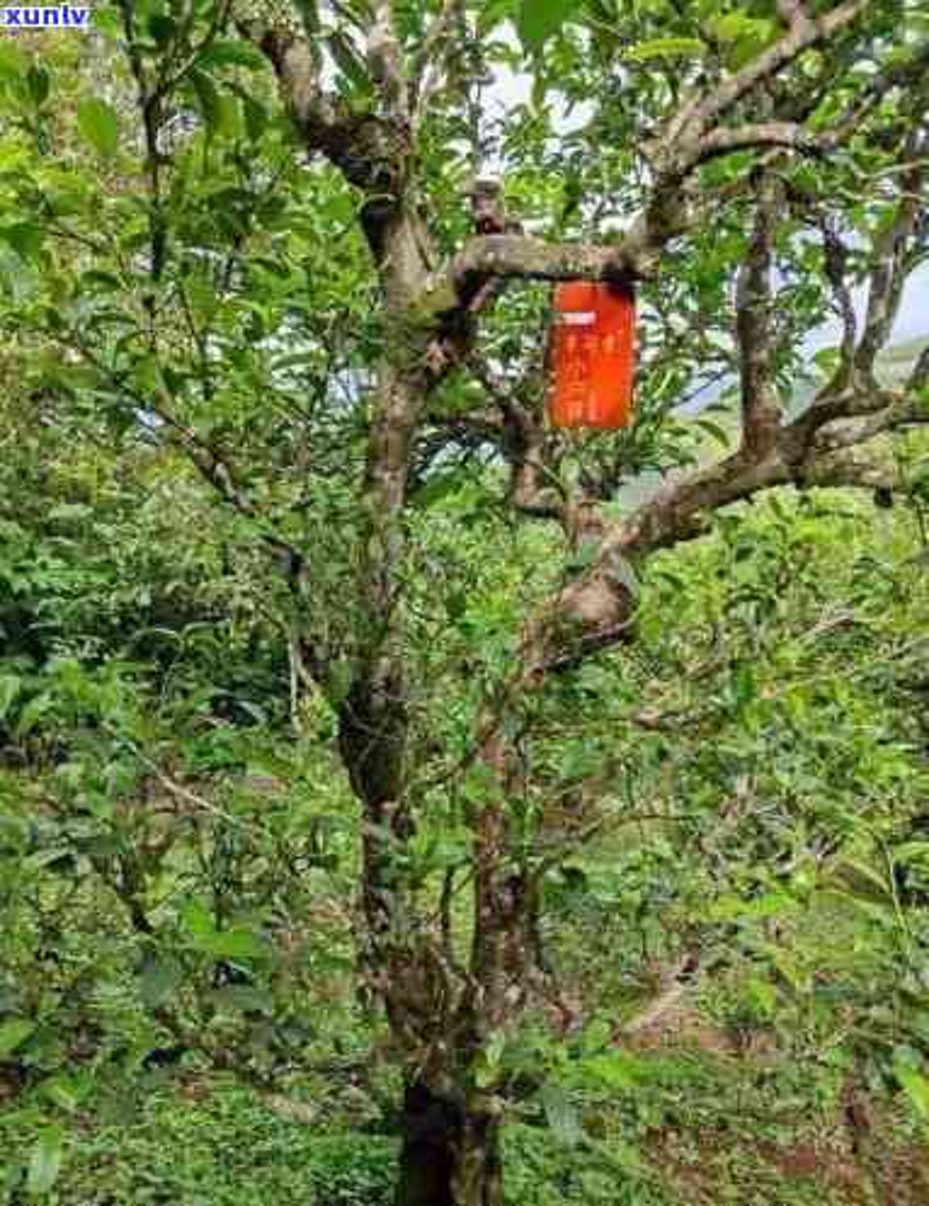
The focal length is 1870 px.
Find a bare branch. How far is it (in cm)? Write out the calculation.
Location: (757, 326)
Edge pixels: (757, 452), (762, 178)
Apparent size = sqrt((762 - 757)^2 + (452 - 178)^2) = 274 px
Real size ≈ 38.1 cm
Depth = focal length * real size / apparent size = 1870 * 38.1 / 274 = 260.0 cm
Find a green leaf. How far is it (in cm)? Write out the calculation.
Location: (665, 49)
Edge pixels: (627, 52), (704, 47)
Apparent size = sqrt((704 - 627)^2 + (52 - 47)^2) = 77 px
Real size ≈ 8.4 cm
Depth = focal length * real size / apparent size = 1870 * 8.4 / 77 = 204.0 cm
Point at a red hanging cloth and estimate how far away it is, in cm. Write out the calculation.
Location: (593, 355)
Edge pixels: (588, 425), (597, 285)
Apparent size = sqrt((597 - 588)^2 + (425 - 285)^2) = 140 px
Real size ≈ 17.7 cm
Depth = focal length * real size / apparent size = 1870 * 17.7 / 140 = 236.4 cm
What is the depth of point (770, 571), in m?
2.336
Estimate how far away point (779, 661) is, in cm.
216.1
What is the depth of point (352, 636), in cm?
240.9
